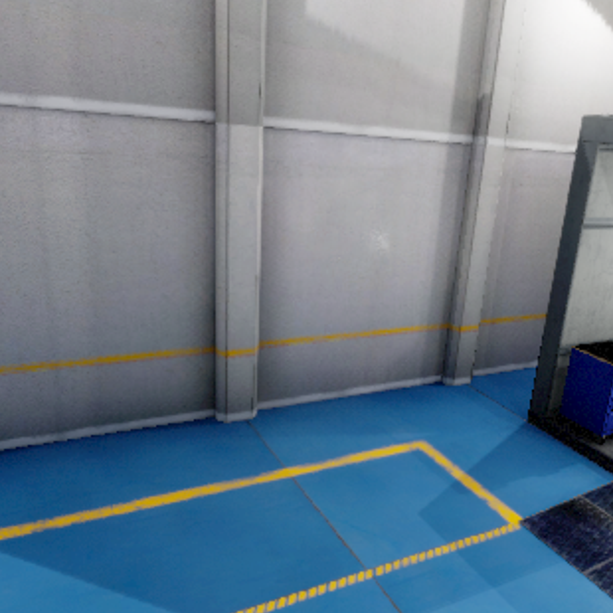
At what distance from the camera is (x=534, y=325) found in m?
11.4

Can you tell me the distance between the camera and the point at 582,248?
849 centimetres

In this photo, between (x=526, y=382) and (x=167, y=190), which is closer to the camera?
(x=167, y=190)

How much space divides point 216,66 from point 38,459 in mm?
5172

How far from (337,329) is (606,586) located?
5197mm

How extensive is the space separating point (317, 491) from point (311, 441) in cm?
122

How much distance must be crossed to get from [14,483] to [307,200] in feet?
16.3

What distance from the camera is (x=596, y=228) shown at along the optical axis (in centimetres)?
849

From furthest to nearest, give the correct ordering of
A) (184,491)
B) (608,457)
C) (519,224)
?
(519,224), (608,457), (184,491)

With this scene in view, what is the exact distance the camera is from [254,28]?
7.81 m

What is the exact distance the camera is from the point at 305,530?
6713mm

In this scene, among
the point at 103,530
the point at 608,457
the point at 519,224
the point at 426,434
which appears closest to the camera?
the point at 103,530

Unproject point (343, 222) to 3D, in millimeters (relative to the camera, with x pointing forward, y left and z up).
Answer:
(9229, -585, 1187)

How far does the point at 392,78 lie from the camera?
8923 millimetres

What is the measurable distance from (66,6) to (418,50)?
14.5 ft

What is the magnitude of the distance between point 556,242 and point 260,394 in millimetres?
5986

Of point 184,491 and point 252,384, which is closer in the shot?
point 184,491

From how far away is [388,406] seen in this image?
9.80 meters

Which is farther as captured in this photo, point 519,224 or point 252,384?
point 519,224

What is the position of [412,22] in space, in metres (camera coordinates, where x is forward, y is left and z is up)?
(8.82, -1.51, 3.86)

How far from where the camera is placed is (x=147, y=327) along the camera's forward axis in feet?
28.0

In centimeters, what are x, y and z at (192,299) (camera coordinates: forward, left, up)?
(867, 143, 6)

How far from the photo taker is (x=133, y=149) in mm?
7883
